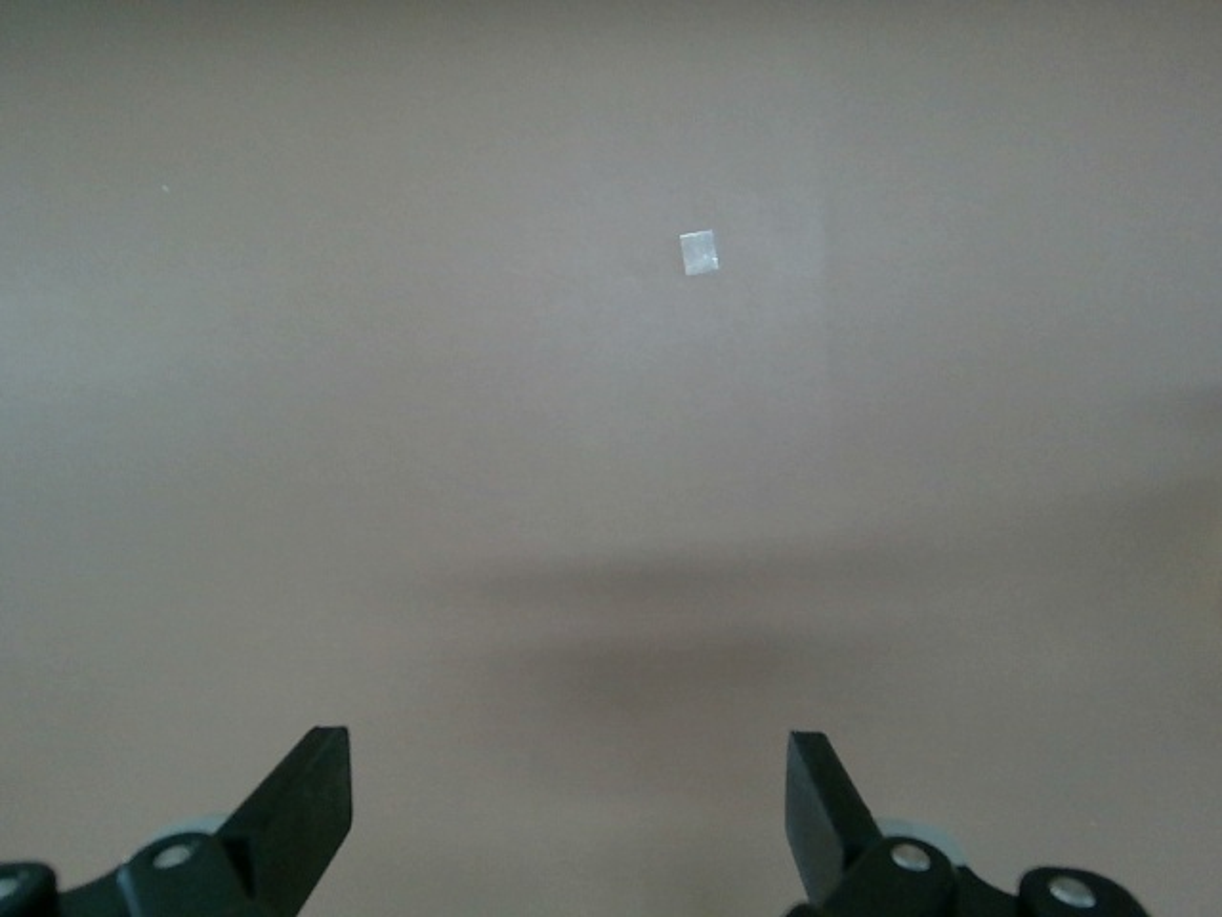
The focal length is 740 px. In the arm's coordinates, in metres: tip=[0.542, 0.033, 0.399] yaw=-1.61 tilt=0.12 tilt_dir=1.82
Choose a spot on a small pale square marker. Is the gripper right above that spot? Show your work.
Small pale square marker: pixel (697, 243)
Spot straight below the gripper: (663, 483)
Error right in the image ≈ 0.027 m
Error up in the image ≈ 0.178 m
Image right, in the arm's axes = (cos(yaw), sin(yaw)) = (cos(-1.61), sin(-1.61)) = (-0.039, -0.999)
Image up, in the arm's axes = (-sin(yaw), cos(yaw)) = (0.999, -0.039)
Move = error right × image right + error up × image up = 0.027 × (-0.039, -0.999) + 0.178 × (0.999, -0.039) = (0.177, -0.034) m
New position = tip + move = (0.542, 0.033) + (0.177, -0.034) = (0.719, -0.001) m
Distance to move = √(0.177² + (-0.034)²) = 0.180 m
Lined up (within 0.02 m)? 0.180 ≥ 0.02, so no
